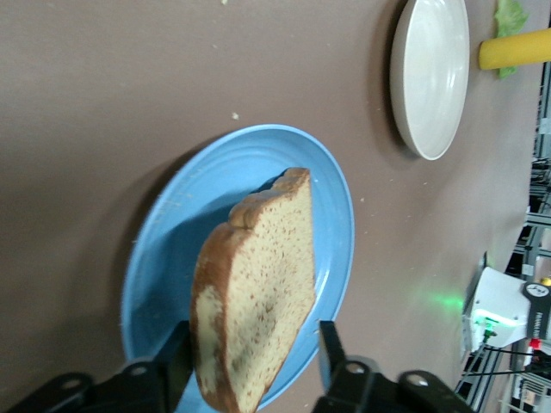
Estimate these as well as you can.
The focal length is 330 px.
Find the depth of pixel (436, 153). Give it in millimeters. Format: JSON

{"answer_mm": 423}

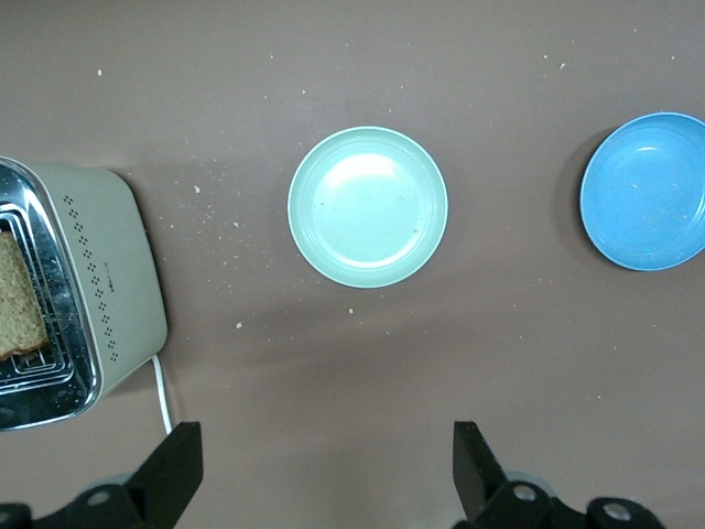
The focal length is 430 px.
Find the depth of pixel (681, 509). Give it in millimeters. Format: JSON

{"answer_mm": 636}

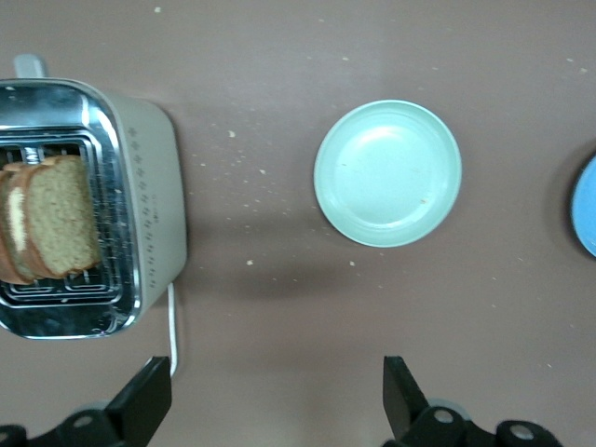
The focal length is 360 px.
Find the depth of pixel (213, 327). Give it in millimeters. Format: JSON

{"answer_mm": 556}

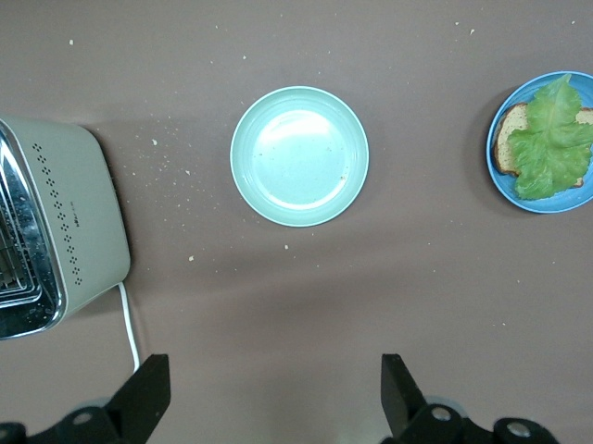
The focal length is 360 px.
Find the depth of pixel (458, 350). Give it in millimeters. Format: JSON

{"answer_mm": 590}

